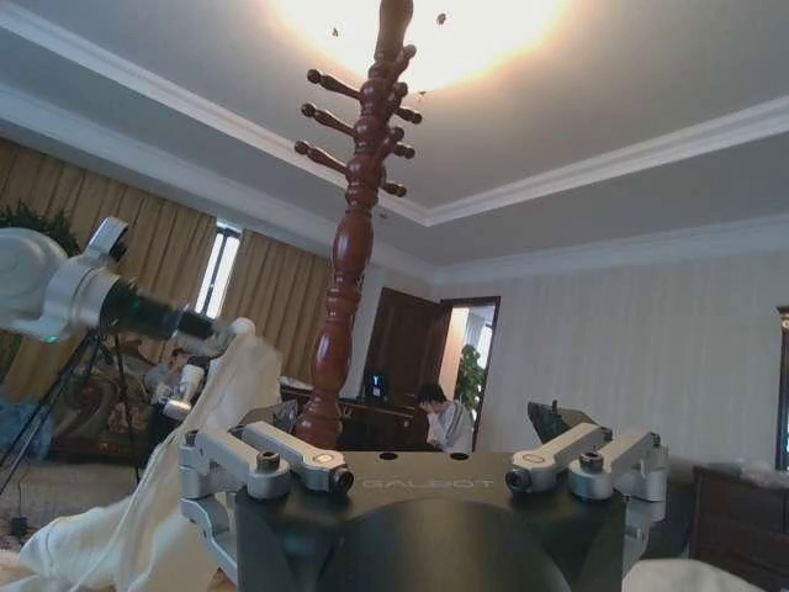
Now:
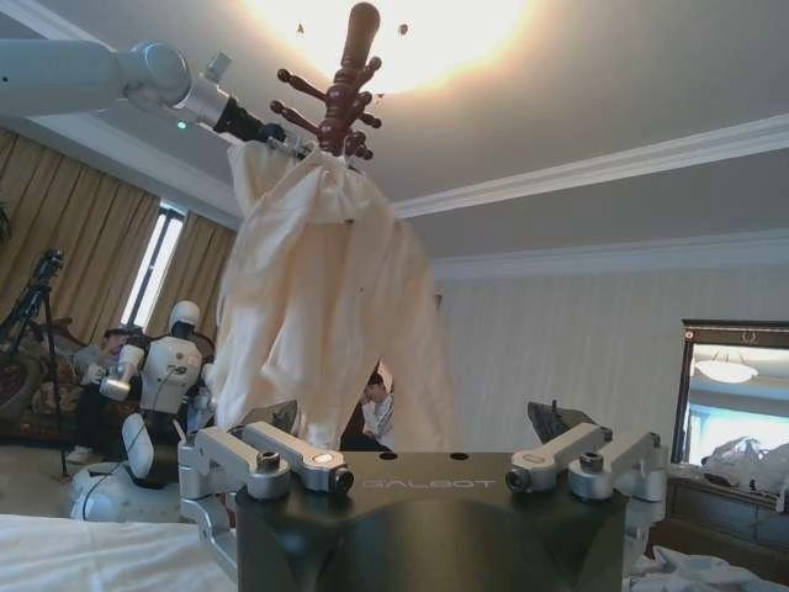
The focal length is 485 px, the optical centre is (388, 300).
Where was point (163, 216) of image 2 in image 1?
[220, 235]
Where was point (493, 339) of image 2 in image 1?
[559, 339]
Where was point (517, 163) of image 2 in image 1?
[574, 151]
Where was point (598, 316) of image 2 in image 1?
[676, 309]
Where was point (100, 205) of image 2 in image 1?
[162, 229]
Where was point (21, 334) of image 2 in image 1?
[94, 358]
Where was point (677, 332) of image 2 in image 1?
[773, 322]
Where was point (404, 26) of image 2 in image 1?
[442, 15]
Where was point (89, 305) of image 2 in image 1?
hidden
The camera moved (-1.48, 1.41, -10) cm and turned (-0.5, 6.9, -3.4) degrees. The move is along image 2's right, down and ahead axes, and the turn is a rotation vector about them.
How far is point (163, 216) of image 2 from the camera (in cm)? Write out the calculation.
Same point in image 1: (220, 235)
Lens distortion: small
With the camera's turn undone = (220, 235) rotated by (0.5, -6.9, 3.4) degrees = (156, 215)
Parallax in x = 156 − 163 = -7 px, too small to triangulate
Depth by eye ≈ 483.8 cm
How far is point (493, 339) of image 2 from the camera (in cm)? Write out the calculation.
Same point in image 1: (559, 339)
Lens distortion: small
With the camera's turn undone = (559, 339) rotated by (0.5, -6.9, 3.4) degrees = (493, 342)
Parallax in y = 342 − 339 = 3 px, too small to triangulate
Depth by eye ≈ 421.6 cm
